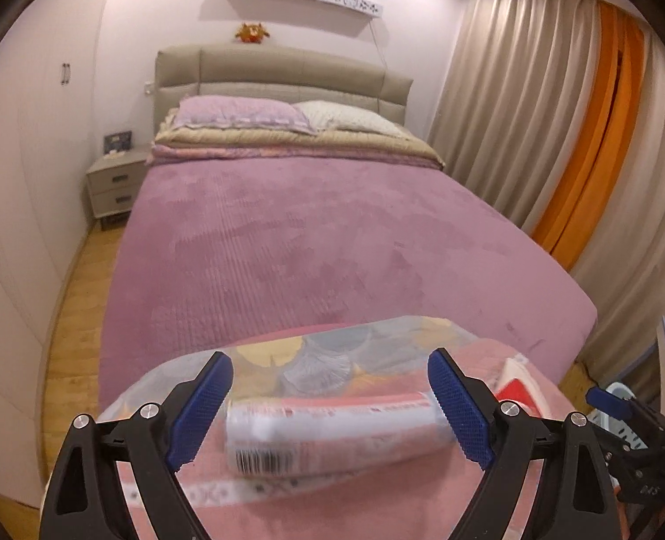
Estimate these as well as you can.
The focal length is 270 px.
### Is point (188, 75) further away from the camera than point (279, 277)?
Yes.

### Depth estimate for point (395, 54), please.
66.8 inches.

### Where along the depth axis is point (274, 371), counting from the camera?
8.0 inches.

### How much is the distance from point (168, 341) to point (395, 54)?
96.4 inches.

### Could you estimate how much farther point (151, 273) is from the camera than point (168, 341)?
4.1 inches.

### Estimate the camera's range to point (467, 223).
40.6 inches.

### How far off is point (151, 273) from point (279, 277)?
11.3 inches.

